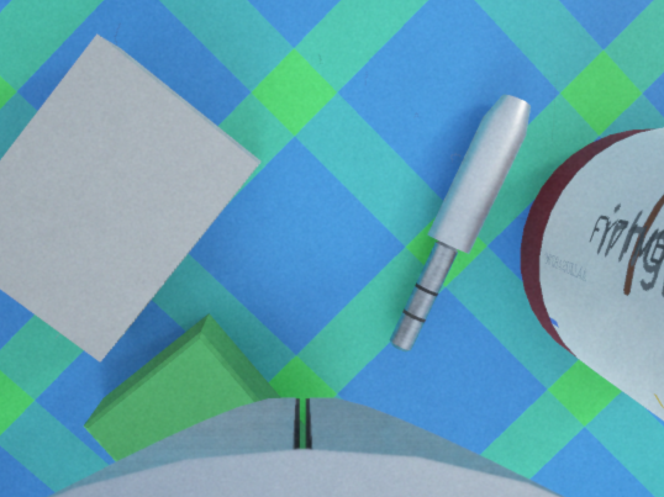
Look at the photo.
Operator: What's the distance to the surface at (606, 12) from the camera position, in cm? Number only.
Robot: 18.3
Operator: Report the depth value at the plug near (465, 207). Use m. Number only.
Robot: 0.177
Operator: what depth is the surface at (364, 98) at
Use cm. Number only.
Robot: 18.2
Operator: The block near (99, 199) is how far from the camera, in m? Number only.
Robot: 0.159
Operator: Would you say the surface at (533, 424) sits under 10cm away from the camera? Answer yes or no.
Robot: no
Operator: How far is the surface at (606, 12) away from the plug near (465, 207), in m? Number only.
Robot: 0.063
